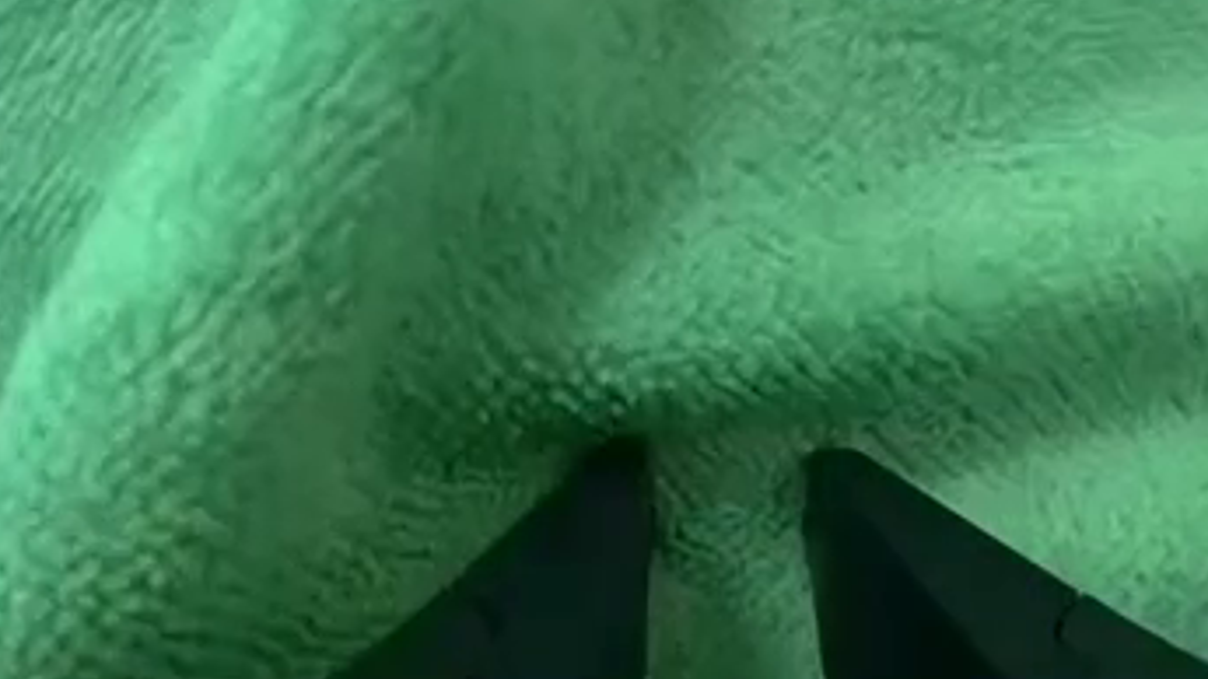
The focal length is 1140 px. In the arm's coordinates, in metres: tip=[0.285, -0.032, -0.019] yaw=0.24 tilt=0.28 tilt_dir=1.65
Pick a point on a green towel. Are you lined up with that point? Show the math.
Green towel: pixel (719, 425)
Spot straight below the gripper: (748, 505)
Error right in the image ≈ -0.004 m
Error up in the image ≈ 0.009 m
Image right, in the arm's axes = (cos(yaw), sin(yaw)) = (cos(0.24), sin(0.24)) = (0.971, 0.238)
Image up, in the arm's axes = (-sin(yaw), cos(yaw)) = (-0.238, 0.971)
Move = error right · image right + error up · image up = -0.004 · (0.971, 0.238) + 0.009 · (-0.238, 0.971) = (-0.006, 0.008) m
Goal = tip + move = (0.285, -0.032) + (-0.006, 0.008) = (0.279, -0.024) m
Length of the move = √((-0.006)² + 0.008²) = 0.010 m
Lined up (within 0.02 m)? 0.010 < 0.02, so yes
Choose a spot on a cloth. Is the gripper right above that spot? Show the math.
Cloth: pixel (561, 19)
Spot straight below the gripper: (748, 505)
Error right in the image ≈ -0.017 m
Error up in the image ≈ 0.044 m
Image right, in the arm's axes = (cos(yaw), sin(yaw)) = (cos(0.24), sin(0.24)) = (0.971, 0.238)
Image up, in the arm's axes = (-sin(yaw), cos(yaw)) = (-0.238, 0.971)
Move = error right · image right + error up · image up = -0.017 · (0.971, 0.238) + 0.044 · (-0.238, 0.971) = (-0.027, 0.039) m
Goal = tip + move = (0.285, -0.032) + (-0.027, 0.039) = (0.258, 0.007) m
Length of the move = √((-0.027)² + 0.039²) = 0.047 m
Lined up (within 0.02 m)? 0.047 ≥ 0.02, so no
